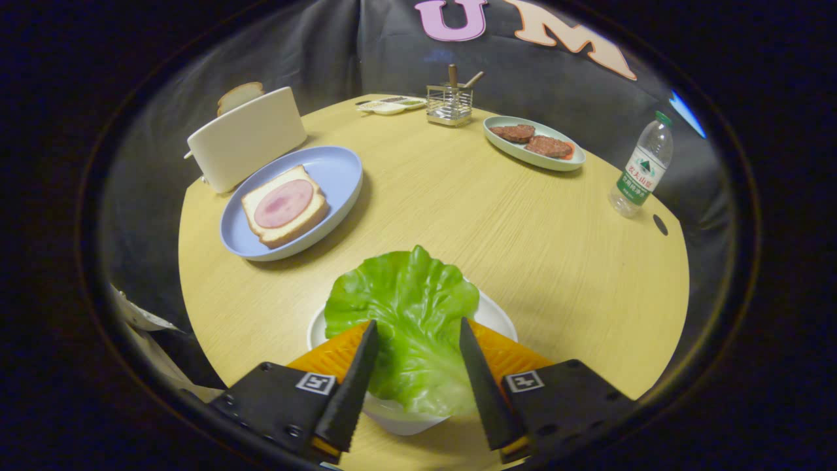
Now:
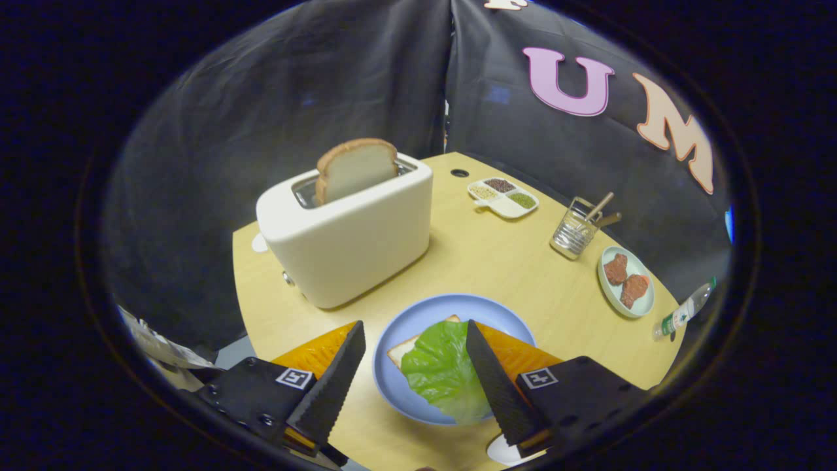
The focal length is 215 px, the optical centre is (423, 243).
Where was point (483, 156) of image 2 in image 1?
[395, 91]
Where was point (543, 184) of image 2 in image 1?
hidden
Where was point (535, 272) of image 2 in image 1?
[403, 139]
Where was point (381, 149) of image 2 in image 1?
[254, 85]
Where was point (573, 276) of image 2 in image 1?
[452, 138]
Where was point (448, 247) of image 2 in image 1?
[326, 140]
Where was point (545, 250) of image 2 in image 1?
[421, 127]
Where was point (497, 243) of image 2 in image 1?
[371, 130]
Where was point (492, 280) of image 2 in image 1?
[354, 148]
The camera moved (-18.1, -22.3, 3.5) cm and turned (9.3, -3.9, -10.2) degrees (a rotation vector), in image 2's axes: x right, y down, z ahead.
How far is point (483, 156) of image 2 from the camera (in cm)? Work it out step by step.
In image 1: (395, 91)
Lens distortion: too large to triangulate
Estimated depth ≈ 74.8 cm
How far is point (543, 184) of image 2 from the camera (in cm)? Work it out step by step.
In image 1: hidden, so can't triangulate
Estimated depth ≈ 64.6 cm
